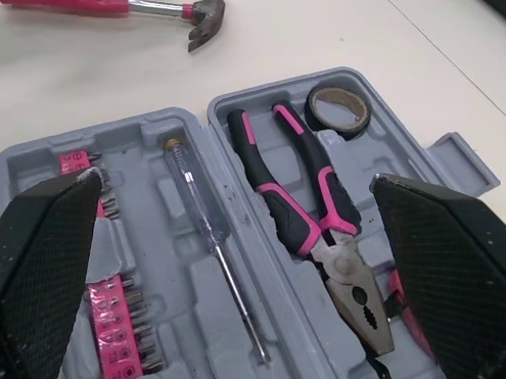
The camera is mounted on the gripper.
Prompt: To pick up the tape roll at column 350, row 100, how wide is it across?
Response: 4.3 cm

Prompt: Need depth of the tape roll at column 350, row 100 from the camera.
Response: 28.1 cm

